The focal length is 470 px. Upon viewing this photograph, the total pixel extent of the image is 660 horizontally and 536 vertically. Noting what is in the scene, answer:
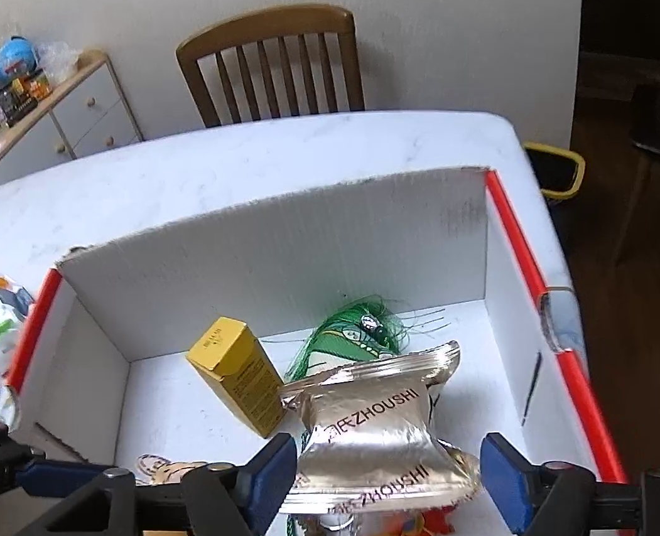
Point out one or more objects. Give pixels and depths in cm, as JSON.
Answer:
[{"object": "wooden chair", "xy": [272, 66], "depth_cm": 112.1}, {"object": "foil pouch", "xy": [385, 440], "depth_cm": 17.8}, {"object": "pale marbled bench", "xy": [206, 182], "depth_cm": 50.8}]

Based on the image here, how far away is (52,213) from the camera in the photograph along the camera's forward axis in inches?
22.64

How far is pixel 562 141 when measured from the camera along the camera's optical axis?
121.8cm

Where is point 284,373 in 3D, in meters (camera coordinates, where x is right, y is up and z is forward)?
(-0.031, -0.069, 0.305)

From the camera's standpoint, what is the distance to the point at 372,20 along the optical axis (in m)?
1.074

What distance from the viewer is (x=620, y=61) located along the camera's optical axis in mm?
2266

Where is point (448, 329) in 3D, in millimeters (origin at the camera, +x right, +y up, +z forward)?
(77, -40, 300)

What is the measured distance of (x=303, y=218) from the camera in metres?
0.265

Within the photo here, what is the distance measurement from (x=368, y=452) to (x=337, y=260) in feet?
0.444

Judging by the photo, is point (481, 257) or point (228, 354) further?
point (481, 257)

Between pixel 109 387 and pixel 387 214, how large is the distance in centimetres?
22.7

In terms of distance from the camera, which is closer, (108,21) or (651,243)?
(108,21)

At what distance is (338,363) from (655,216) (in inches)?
62.11

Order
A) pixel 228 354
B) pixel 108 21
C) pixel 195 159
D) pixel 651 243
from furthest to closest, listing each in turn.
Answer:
pixel 651 243, pixel 108 21, pixel 195 159, pixel 228 354

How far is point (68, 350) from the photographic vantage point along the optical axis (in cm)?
26.8

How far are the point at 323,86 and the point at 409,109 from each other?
261mm

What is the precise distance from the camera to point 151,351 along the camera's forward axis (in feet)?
1.101

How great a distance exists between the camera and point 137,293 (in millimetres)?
295
